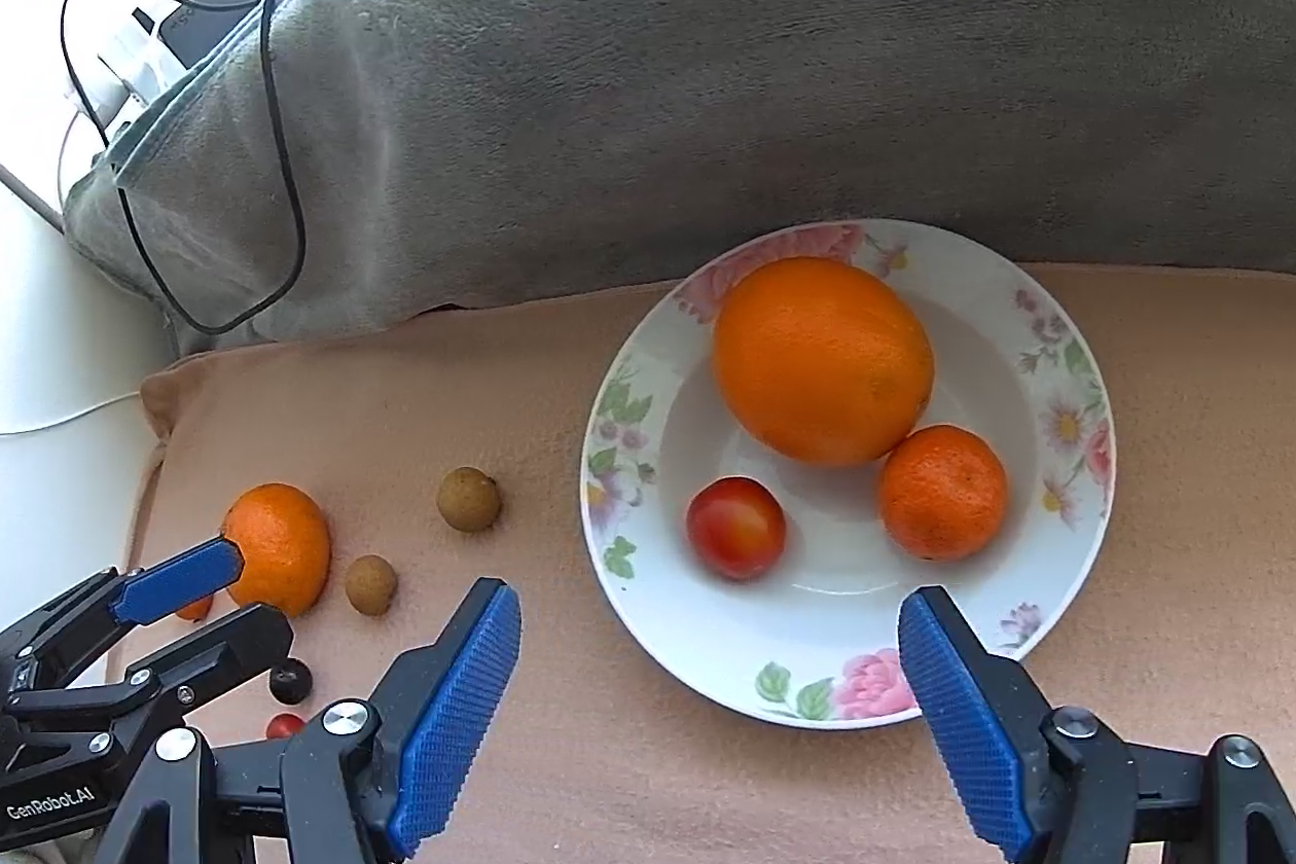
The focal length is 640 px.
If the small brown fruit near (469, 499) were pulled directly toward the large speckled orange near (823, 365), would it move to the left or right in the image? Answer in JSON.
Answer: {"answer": "right"}
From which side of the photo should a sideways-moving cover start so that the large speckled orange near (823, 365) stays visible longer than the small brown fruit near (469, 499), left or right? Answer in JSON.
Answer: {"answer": "left"}
